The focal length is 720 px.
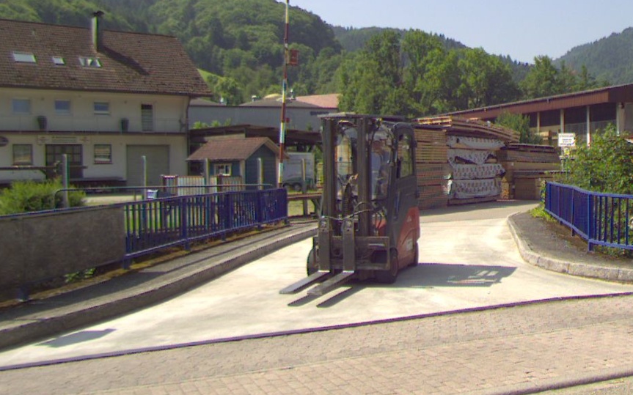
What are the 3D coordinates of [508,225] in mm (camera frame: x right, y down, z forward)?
(3924, 567, 14418)

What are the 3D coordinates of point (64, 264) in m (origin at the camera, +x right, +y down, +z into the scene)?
(-2.88, 0.75, 9.43)

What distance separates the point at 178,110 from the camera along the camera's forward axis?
5471cm

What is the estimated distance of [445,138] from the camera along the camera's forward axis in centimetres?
2875

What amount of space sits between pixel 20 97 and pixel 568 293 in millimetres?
47572

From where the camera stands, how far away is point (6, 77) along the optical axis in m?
48.6

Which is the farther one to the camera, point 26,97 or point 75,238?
point 26,97

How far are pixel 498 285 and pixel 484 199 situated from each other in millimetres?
20473

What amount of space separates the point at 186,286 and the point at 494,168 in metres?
24.5

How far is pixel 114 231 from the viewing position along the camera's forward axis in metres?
10.6

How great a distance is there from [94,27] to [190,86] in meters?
7.61

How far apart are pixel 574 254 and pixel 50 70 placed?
45959mm

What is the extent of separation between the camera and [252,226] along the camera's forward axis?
648 inches

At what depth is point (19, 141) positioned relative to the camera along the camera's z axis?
50.6 metres

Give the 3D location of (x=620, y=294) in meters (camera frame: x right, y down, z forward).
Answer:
(3.60, 1.14, 8.15)

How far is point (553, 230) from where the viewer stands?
1308cm

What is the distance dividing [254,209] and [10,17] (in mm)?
44177

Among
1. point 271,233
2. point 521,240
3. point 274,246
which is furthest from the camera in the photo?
point 271,233

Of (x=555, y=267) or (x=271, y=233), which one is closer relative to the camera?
(x=555, y=267)

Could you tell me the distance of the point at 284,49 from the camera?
19.2 m

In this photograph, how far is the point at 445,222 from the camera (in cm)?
1761

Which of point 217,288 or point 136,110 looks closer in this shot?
point 217,288

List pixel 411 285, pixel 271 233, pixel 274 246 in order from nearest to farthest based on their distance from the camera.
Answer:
pixel 411 285, pixel 274 246, pixel 271 233
